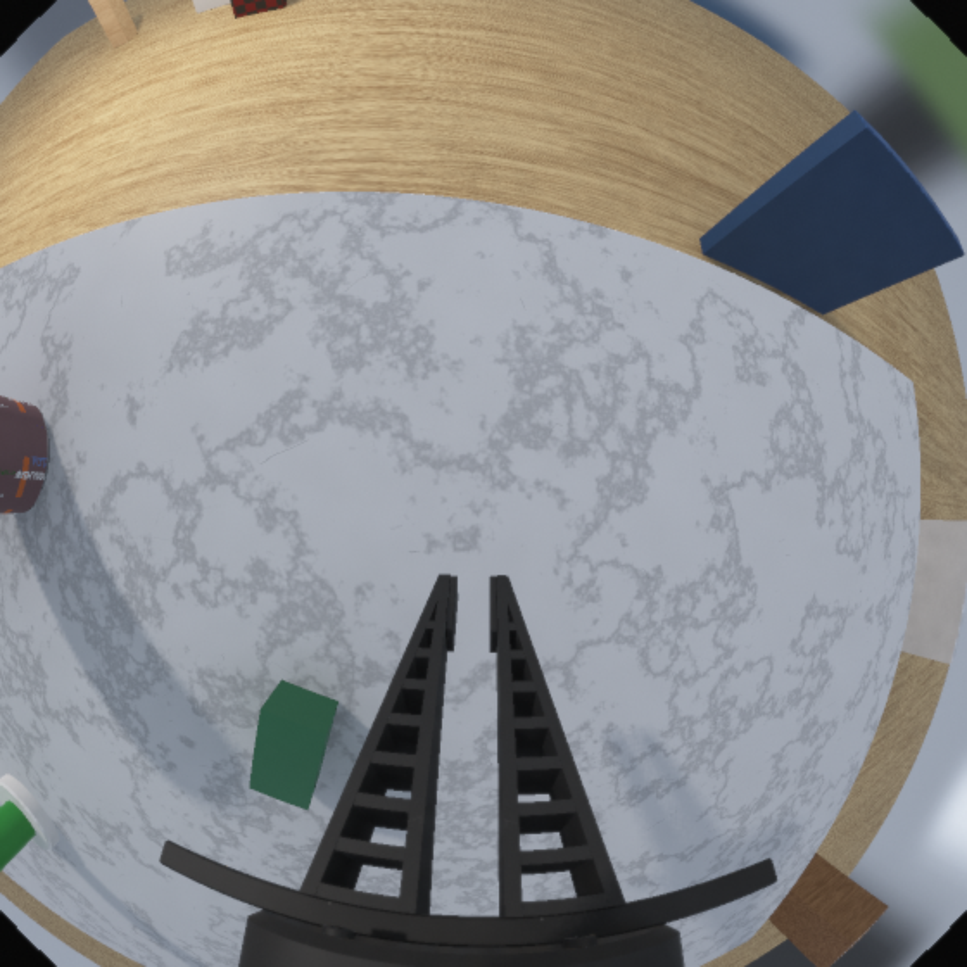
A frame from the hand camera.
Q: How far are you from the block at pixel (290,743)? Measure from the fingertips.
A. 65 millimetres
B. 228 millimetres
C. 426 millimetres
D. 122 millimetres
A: D. 122 millimetres
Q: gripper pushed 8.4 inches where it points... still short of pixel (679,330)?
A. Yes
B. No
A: B. No
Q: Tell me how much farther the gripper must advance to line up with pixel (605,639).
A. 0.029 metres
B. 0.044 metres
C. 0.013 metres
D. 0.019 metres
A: B. 0.044 metres
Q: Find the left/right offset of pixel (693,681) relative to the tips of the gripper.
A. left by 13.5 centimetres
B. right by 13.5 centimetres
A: B. right by 13.5 centimetres
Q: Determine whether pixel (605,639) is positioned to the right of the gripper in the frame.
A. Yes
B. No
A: A. Yes
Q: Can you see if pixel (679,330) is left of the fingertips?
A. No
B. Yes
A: A. No
